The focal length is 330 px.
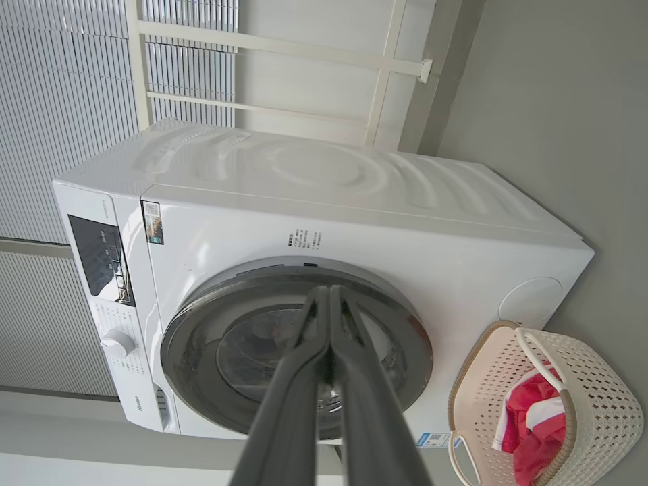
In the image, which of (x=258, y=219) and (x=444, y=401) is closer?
(x=258, y=219)

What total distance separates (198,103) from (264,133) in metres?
0.54

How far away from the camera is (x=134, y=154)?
0.54 metres

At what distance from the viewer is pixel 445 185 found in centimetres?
60.7

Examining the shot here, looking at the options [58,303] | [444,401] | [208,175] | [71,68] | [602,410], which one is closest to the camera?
[602,410]

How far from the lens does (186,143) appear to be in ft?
2.02

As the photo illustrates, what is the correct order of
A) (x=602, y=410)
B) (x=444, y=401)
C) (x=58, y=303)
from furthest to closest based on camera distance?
(x=58, y=303) → (x=444, y=401) → (x=602, y=410)

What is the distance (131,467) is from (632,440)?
211.1 centimetres

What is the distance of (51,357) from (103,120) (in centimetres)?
141.9

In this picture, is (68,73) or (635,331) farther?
(68,73)

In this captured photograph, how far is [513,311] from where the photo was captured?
534 millimetres

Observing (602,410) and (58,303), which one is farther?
(58,303)

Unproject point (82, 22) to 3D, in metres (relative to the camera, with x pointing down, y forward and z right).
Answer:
(-0.707, 1.008, -0.775)

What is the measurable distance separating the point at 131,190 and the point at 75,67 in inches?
39.82

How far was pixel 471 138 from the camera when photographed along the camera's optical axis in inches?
35.90

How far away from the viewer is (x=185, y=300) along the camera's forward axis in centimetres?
49.5

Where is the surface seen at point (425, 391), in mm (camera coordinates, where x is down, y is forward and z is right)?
(287, 645, 194)

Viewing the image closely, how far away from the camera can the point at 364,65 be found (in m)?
1.09

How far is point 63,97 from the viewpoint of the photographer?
3.664ft

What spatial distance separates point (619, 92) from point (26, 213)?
189.1 centimetres

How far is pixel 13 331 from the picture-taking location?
1643 millimetres

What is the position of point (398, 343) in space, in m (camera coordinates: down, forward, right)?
(0.157, 0.517, 0.114)

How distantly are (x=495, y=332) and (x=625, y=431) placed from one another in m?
0.20
